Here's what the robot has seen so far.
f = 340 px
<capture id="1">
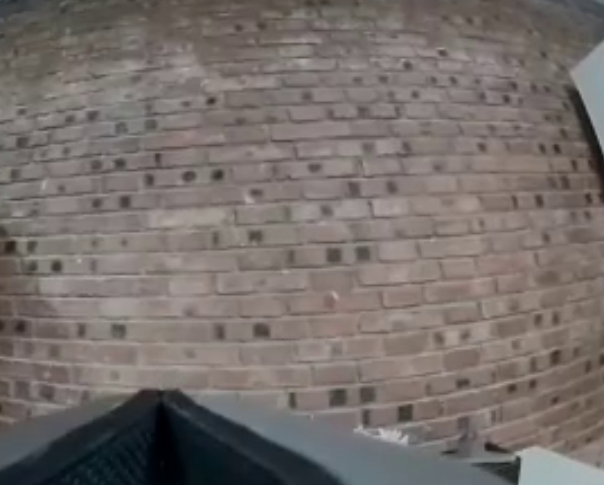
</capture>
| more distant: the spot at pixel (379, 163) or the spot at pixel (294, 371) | spot at pixel (379, 163) |
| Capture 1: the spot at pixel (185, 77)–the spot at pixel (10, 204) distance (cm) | 67.1 |
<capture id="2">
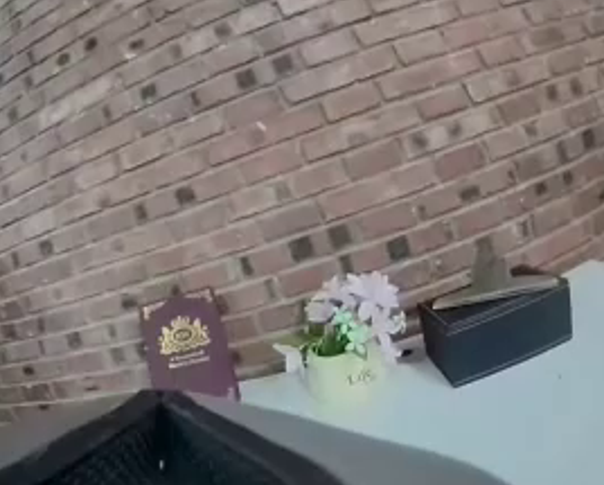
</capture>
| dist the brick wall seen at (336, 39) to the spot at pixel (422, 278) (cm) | 48.3 |
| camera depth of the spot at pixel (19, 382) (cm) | 63.4 |
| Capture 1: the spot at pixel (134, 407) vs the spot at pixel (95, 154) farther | spot at pixel (95, 154) |
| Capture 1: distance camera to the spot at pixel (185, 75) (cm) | 92.3 |
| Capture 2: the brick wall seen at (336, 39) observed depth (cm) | 63.3 |
